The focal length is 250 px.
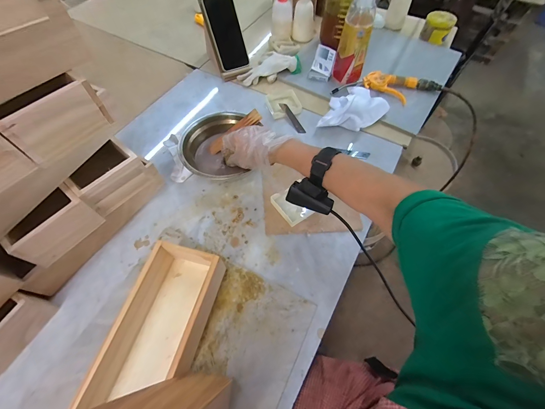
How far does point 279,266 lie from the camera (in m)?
0.440

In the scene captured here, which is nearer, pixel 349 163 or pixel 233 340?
pixel 349 163

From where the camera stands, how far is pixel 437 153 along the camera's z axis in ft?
3.617

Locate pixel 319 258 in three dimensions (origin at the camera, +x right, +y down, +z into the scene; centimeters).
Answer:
(8.3, 9.5, 44.4)

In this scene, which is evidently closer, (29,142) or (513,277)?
(513,277)

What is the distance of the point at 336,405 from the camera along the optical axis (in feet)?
1.311

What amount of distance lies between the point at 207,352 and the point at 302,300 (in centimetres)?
15.7

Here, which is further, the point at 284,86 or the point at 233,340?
the point at 284,86

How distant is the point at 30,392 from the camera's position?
0.351m

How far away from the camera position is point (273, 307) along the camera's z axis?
396 millimetres

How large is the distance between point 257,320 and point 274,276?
74 millimetres

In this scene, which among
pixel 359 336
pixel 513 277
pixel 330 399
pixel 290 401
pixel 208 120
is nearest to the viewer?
pixel 513 277

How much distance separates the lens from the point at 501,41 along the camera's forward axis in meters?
1.981

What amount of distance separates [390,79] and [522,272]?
2.013 feet

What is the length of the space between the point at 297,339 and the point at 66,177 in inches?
16.45

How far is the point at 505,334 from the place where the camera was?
17.6 cm

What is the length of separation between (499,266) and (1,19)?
0.436 meters

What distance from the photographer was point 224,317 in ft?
1.277

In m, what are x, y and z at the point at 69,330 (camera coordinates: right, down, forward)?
(-0.303, 0.188, 0.379)

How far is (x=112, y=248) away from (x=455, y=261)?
510 millimetres

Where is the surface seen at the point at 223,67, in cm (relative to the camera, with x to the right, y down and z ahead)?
(-13.4, -37.6, 69.3)

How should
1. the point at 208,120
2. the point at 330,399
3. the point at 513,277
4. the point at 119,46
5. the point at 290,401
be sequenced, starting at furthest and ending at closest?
the point at 119,46
the point at 208,120
the point at 330,399
the point at 290,401
the point at 513,277

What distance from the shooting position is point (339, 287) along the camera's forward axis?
0.420m
